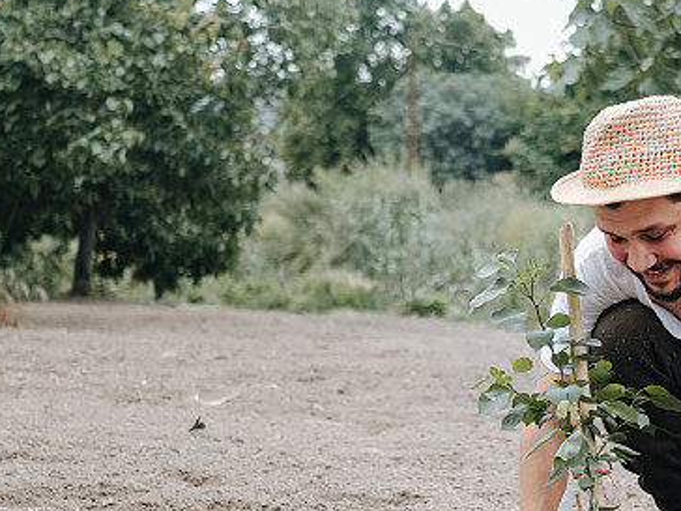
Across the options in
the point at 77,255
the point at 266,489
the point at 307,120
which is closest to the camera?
the point at 266,489

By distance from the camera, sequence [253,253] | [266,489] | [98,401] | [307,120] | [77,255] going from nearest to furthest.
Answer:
[266,489], [98,401], [77,255], [253,253], [307,120]

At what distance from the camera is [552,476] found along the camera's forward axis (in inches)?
79.6

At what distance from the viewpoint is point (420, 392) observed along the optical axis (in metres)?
5.76

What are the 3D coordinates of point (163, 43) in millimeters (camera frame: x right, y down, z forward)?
(-1338, -1623, 8755)

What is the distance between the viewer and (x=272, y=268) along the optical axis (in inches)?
686

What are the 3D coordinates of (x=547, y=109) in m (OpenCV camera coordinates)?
(4.07, -2.88, 21.36)

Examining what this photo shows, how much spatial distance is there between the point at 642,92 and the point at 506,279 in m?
3.73

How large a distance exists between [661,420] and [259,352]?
4869 millimetres

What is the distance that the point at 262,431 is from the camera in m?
4.42

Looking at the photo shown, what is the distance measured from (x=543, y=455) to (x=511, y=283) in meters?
0.50

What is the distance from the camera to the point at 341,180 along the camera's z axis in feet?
53.5

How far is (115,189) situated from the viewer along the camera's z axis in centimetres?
1014

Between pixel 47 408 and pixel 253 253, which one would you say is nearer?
pixel 47 408

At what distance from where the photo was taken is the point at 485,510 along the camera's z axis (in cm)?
329

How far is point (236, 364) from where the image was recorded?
6.56 m

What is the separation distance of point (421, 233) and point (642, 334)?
10.8m

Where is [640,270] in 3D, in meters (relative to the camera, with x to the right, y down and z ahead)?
(0.59, 0.03, 2.10)

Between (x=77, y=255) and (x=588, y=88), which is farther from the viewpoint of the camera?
(x=77, y=255)

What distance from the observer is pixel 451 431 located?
4675 millimetres

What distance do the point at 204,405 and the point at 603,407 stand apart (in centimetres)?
322

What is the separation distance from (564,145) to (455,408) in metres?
15.9

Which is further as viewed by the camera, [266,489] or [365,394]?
[365,394]
